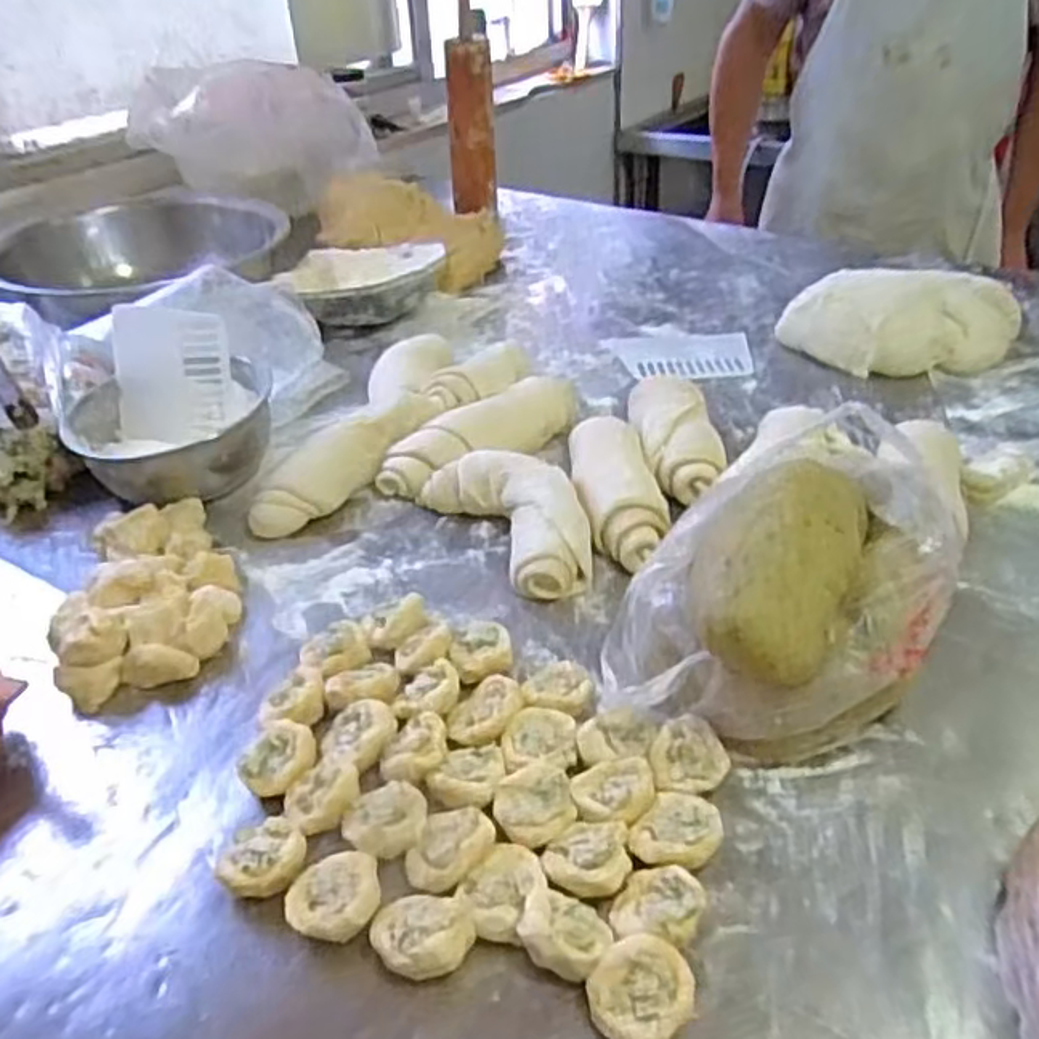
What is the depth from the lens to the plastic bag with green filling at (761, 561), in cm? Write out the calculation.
Edge pixels: (872, 409), (726, 745)
Physical span parallel to the image plane ~ 25.1 cm
Span in pixels = sqrt((872 - 726)**2 + (745 - 409)**2) = 366 px
Focal length ~ 920 px
Depth = focal length * physical span / span in pixels = 920 * 25.1 / 366 = 63.1 cm
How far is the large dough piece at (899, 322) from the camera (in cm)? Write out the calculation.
Edge pixels: (776, 322), (1022, 322)
Physical span parallel to the image plane ~ 28.7 cm
Span in pixels = 1022 - 776 = 246 px
Depth = focal length * physical span / span in pixels = 920 * 28.7 / 246 = 107.3 cm
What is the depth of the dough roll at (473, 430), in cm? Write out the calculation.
Edge pixels: (374, 483), (575, 395)
Physical span parallel to the image plane ~ 21.2 cm
Span in pixels = sqrt((575 - 374)**2 + (483 - 395)**2) = 219 px
Depth = focal length * physical span / span in pixels = 920 * 21.2 / 219 = 89.1 cm
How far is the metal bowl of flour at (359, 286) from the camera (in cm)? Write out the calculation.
Edge pixels: (275, 281), (440, 272)
Physical span parallel to the image plane ~ 21.3 cm
Span in pixels = sqrt((440 - 275)**2 + (281 - 272)**2) = 165 px
Depth = focal length * physical span / span in pixels = 920 * 21.3 / 165 = 118.8 cm
